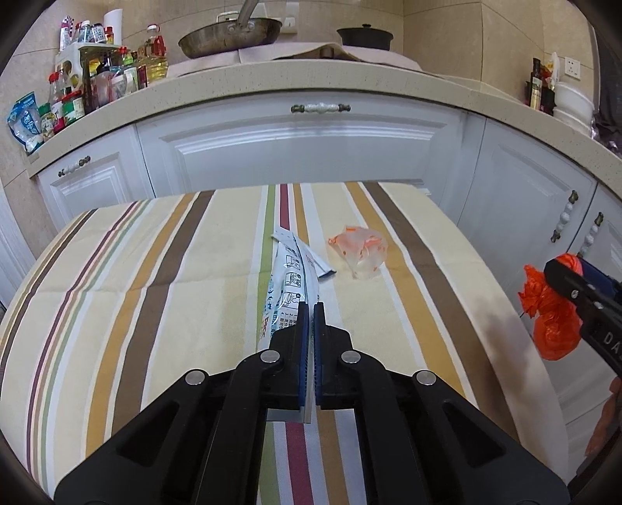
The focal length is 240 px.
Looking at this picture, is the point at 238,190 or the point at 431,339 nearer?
the point at 431,339

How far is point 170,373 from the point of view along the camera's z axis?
5.86 inches

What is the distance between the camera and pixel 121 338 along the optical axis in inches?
6.50

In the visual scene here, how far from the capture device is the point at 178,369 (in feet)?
0.500

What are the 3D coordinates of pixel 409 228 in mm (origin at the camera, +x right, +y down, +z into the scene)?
(127, -30, 294)

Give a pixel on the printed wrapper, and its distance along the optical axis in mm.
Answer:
(290, 280), 139 mm

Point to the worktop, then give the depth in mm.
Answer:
(156, 280), 227 mm

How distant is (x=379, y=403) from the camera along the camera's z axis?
5.7cm

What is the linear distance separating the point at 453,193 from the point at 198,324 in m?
0.726

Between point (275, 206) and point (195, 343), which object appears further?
point (275, 206)

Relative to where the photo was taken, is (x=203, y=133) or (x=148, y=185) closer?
(x=203, y=133)

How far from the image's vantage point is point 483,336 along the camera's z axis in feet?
0.549

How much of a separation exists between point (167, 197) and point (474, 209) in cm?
74.8

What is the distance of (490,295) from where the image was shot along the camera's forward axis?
0.202 m

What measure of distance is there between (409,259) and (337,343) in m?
0.187

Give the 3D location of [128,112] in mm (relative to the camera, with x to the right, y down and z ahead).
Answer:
(-368, -278, 310)

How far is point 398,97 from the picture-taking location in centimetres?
42.7

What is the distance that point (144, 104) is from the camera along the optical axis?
12.39 inches

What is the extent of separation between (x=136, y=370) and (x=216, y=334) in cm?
8.5
